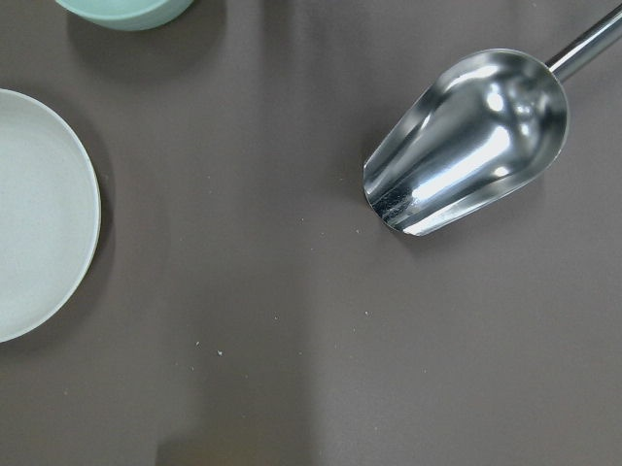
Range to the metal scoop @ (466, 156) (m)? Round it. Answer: About 0.32 m.
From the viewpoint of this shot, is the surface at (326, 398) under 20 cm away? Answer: No.
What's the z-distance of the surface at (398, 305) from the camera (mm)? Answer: About 342 mm.
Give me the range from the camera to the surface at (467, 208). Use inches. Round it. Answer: About 13 in.
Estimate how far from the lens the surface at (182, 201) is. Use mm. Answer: About 359 mm.
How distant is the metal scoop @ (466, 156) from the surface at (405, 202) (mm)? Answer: About 53 mm.
